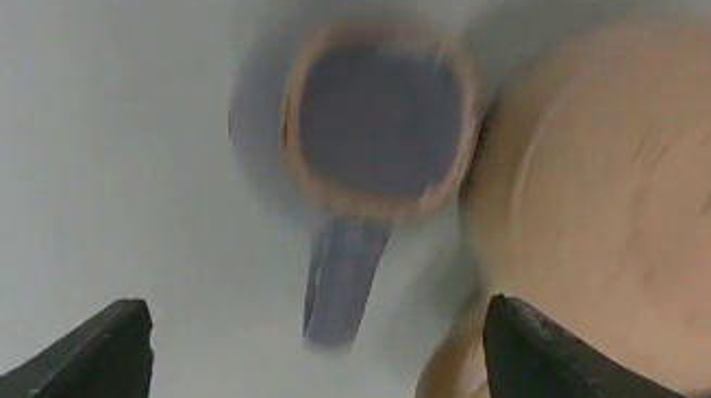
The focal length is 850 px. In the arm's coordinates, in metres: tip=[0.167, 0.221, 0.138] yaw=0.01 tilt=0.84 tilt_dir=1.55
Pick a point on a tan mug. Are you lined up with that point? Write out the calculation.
Tan mug: pixel (668, 188)
Going straight down, the gripper lands at: (310, 255)
Error right in the image ≈ 0.077 m
Error up in the image ≈ 0.021 m
Image right, in the arm's axes = (cos(yaw), sin(yaw)) = (cos(0.01), sin(0.01)) = (1.000, 0.010)
Image up, in the arm's axes = (-sin(yaw), cos(yaw)) = (-0.010, 1.000)
Move = error right × image right + error up × image up = 0.077 × (1.000, 0.010) + 0.021 × (-0.010, 1.000) = (0.077, 0.022) m
Target = tip + move = (0.167, 0.221) + (0.077, 0.022) = (0.244, 0.243) m
Length of the move = √(0.077² + 0.022²) = 0.080 m
Lined up (within 0.02 m)? 0.080 ≥ 0.02, so no
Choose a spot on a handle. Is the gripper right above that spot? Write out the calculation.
Handle: pixel (451, 394)
Going straight down, the gripper lands at: (310, 255)
Error right in the image ≈ 0.039 m
Error up in the image ≈ -0.035 m
Image right, in the arm's axes = (cos(yaw), sin(yaw)) = (cos(0.01), sin(0.01)) = (1.000, 0.010)
Image up, in the arm's axes = (-sin(yaw), cos(yaw)) = (-0.010, 1.000)
Move = error right × image right + error up × image up = 0.039 × (1.000, 0.010) + (-0.035) × (-0.010, 1.000) = (0.039, -0.035) m
Target = tip + move = (0.167, 0.221) + (0.039, -0.035) = (0.206, 0.186) m
Length of the move = √(0.039² + (-0.035)²) = 0.052 m
Lined up (within 0.02 m)? 0.052 ≥ 0.02, so no
